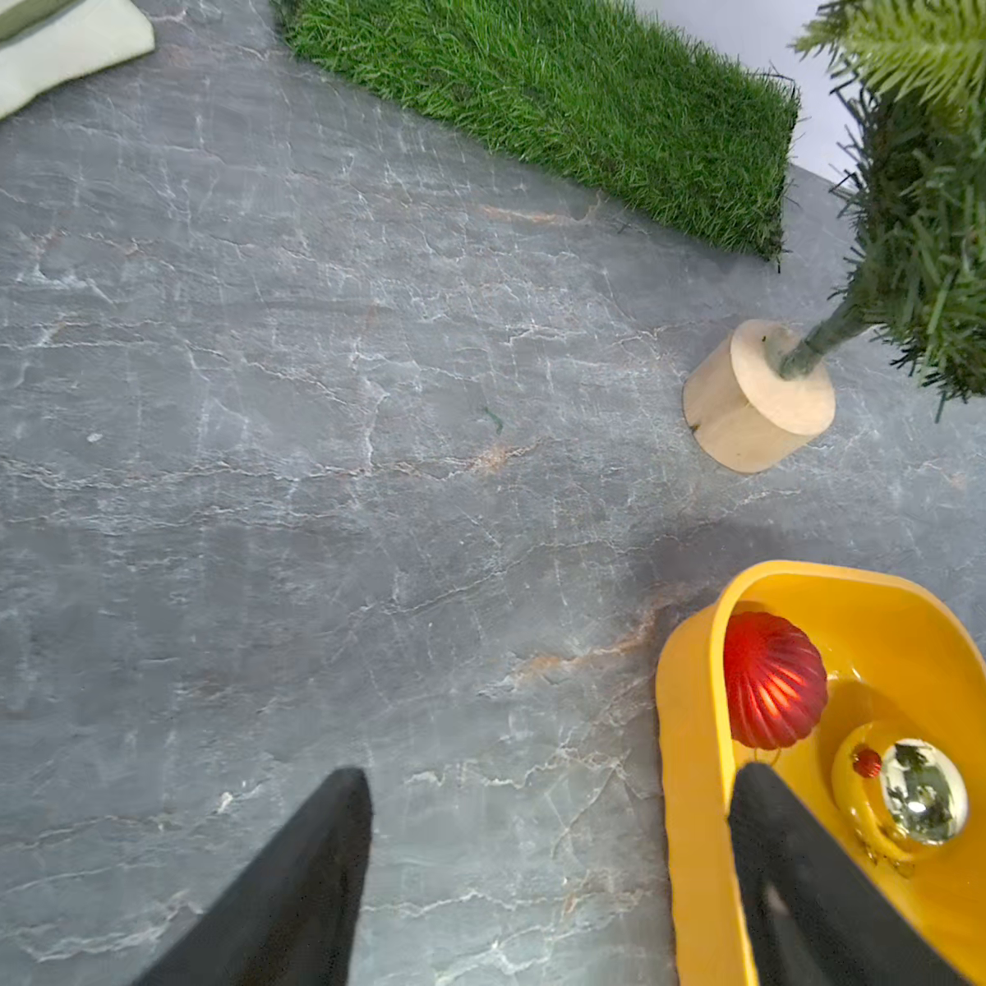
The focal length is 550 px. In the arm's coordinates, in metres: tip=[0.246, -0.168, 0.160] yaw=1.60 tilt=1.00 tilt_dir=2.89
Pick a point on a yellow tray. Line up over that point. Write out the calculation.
Yellow tray: at (978, 898)
Spot straight below the gripper: (394, 793)
Offset right in the picture ~ 0.257 m
Offset up in the picture ~ -0.041 m
Picture right, in the arm's axes = (cos(yaw), sin(yaw)) = (cos(1.60), sin(1.60)) = (-0.029, 1.000)
Picture up, in the arm's axes = (-sin(yaw), cos(yaw)) = (-1.000, -0.029)
Move = offset right * picture right + offset up * picture up = 0.257 * (-0.029, 1.000) + (-0.041) * (-1.000, -0.029) = (0.034, 0.258) m
Target = tip + move = (0.246, -0.168) + (0.034, 0.258) = (0.280, 0.090) m
Distance to move = sqrt(0.034**2 + 0.258**2) = 0.260 m
Already lined up (within 0.02 m)? 0.260 >= 0.02, so no
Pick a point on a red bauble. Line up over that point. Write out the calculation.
Red bauble: at (775, 675)
Spot straight below the gripper: (394, 793)
Offset right in the picture ~ 0.150 m
Offset up in the picture ~ 0.043 m
Picture right, in the arm's axes = (cos(yaw), sin(yaw)) = (cos(1.60), sin(1.60)) = (-0.029, 1.000)
Picture up, in the arm's axes = (-sin(yaw), cos(yaw)) = (-1.000, -0.029)
Move = offset right * picture right + offset up * picture up = 0.150 * (-0.029, 1.000) + 0.043 * (-1.000, -0.029) = (-0.047, 0.149) m
Target = tip + move = (0.246, -0.168) + (-0.047, 0.149) = (0.199, -0.019) m
Distance to move = sqrt((-0.047)**2 + 0.149**2) = 0.156 m
Already lined up (within 0.02 m)? 0.156 >= 0.02, so no
